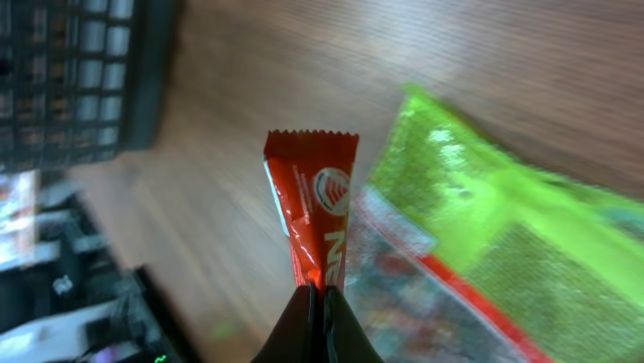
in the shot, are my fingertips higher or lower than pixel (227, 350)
Higher

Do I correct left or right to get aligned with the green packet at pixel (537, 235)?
Right

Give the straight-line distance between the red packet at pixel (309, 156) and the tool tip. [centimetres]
4.2 cm

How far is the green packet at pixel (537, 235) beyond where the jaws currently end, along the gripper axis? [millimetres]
48 mm

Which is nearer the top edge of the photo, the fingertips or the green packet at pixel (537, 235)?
The green packet at pixel (537, 235)

